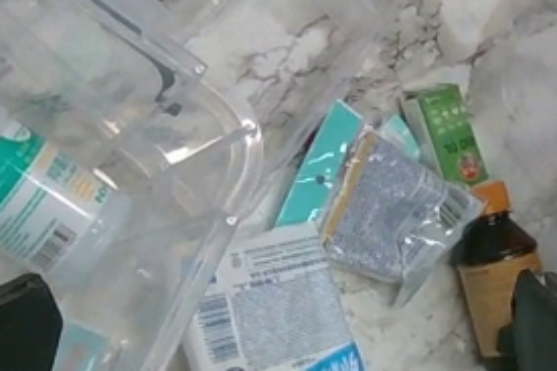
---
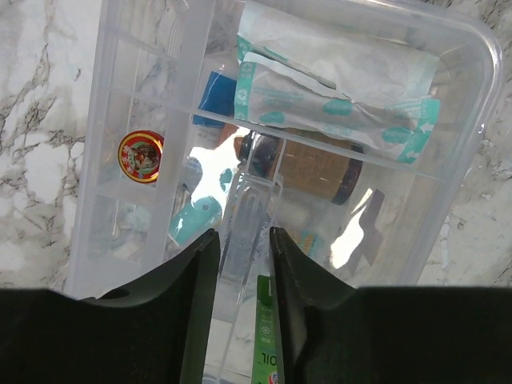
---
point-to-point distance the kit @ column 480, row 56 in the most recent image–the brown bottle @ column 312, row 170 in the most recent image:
5 inches.
